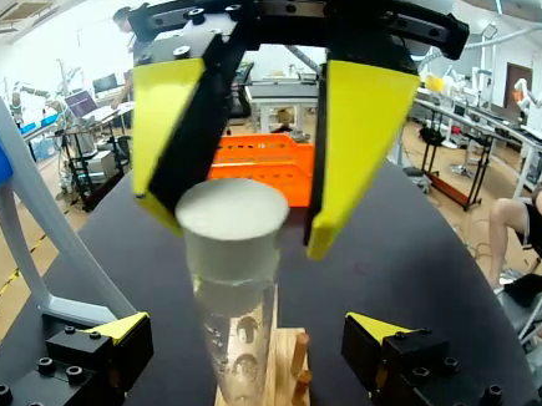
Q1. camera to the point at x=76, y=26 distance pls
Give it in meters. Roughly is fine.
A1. That's 3.39 m.

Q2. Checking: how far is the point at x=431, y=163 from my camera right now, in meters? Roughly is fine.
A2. Roughly 2.34 m from the viewpoint.

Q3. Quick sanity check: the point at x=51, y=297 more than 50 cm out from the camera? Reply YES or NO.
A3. NO

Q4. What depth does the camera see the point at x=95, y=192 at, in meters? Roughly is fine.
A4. It's 1.97 m away.

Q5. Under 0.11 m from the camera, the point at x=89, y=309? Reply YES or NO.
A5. NO

